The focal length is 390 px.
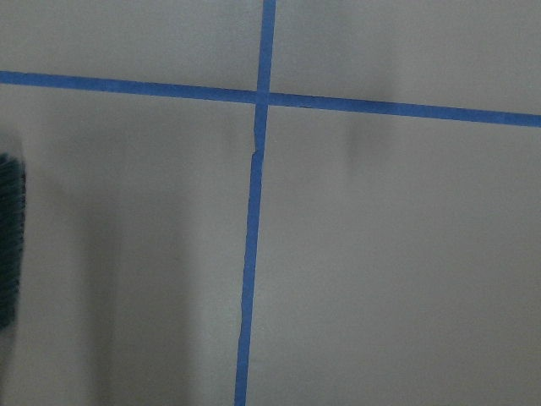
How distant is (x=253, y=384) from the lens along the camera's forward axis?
0.34 metres

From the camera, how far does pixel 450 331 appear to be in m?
0.34

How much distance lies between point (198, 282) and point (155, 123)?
136 mm

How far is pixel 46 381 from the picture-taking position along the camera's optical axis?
0.34 meters

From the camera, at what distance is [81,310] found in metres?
0.33

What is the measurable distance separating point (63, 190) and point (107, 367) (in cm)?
15.6

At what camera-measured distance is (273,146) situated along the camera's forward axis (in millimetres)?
322

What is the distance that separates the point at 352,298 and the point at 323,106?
0.538ft

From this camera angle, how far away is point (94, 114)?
1.032ft

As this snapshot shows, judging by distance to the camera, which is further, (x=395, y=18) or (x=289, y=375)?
(x=289, y=375)

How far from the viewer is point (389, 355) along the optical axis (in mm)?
344

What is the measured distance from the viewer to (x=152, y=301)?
0.33m

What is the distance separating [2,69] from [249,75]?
196 millimetres

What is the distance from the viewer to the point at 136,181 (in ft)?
1.05

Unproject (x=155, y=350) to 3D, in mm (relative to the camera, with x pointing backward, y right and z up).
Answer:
(-337, -100, -128)

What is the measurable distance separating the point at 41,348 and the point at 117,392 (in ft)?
0.25

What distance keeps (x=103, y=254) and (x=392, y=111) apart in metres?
0.27

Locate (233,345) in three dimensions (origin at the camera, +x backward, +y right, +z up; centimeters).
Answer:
(-33.8, -3.3, -12.4)

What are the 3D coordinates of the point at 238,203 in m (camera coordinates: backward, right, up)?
(-0.326, -0.027, -0.001)

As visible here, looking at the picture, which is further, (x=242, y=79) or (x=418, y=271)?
(x=418, y=271)

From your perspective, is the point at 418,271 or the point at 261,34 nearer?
the point at 261,34
